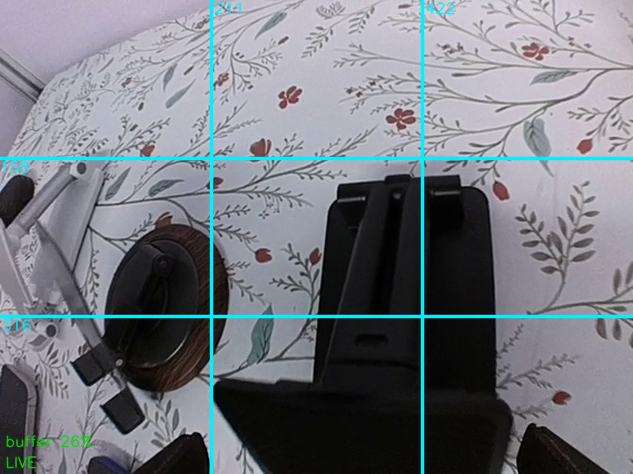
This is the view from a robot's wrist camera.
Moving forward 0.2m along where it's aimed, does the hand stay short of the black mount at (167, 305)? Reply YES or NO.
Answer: NO.
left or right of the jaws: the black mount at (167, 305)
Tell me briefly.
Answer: Left, as far as I can tell.
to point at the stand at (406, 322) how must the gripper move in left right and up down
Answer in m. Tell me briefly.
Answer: Move 0.011m to the right and 0.036m up.
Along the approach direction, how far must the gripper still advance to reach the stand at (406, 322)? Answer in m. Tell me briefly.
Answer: 0.014m forward.
